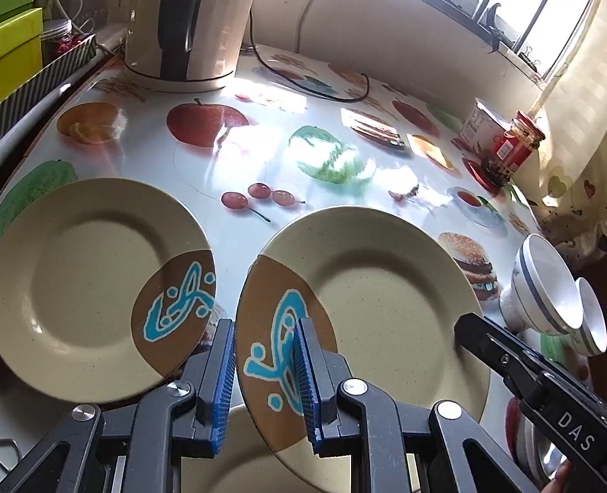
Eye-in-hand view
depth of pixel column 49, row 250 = 0.147 meters.
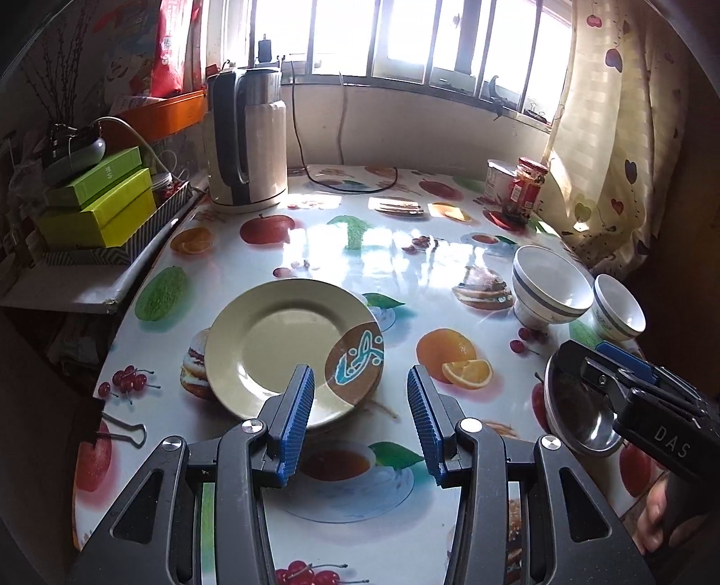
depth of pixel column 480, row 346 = 0.267 meters.
